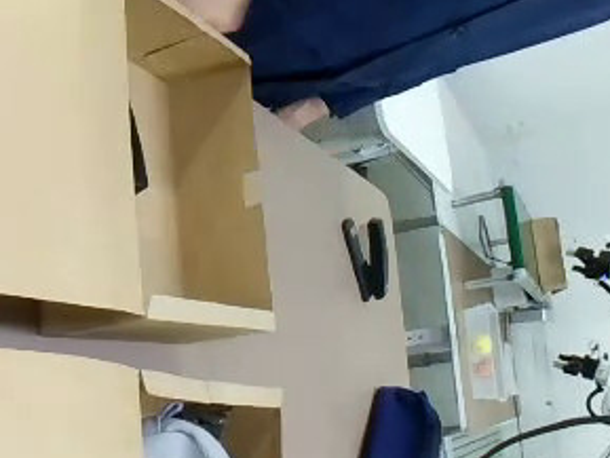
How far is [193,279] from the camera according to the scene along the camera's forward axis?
64.8cm

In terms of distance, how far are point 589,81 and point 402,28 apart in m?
3.044

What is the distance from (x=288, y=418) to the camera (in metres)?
0.789

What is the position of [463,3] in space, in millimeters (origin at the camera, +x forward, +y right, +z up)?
(788, 168, 244)

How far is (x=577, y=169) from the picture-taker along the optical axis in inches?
149.21

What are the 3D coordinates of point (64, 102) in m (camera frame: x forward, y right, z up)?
(0.404, -0.131, 0.072)

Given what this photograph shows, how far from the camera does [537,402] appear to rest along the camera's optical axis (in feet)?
11.018

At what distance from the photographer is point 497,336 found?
2251 millimetres

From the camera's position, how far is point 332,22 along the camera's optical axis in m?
0.829

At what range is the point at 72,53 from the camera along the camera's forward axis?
420 mm

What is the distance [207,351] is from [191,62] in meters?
0.254

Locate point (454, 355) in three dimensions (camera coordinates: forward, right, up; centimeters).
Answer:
(197.6, 39.7, -32.9)

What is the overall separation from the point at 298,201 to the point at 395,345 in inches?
14.38

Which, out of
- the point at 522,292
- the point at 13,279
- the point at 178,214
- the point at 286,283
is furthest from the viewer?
the point at 522,292

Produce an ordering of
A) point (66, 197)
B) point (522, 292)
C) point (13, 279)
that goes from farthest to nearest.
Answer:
point (522, 292)
point (66, 197)
point (13, 279)

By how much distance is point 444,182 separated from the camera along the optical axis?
1808mm

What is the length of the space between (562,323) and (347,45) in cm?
312.5

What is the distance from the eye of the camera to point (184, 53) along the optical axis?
633 mm

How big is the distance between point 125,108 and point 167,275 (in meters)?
0.202

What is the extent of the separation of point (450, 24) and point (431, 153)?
947mm

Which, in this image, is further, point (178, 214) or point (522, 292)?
point (522, 292)

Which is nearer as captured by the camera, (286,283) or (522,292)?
(286,283)
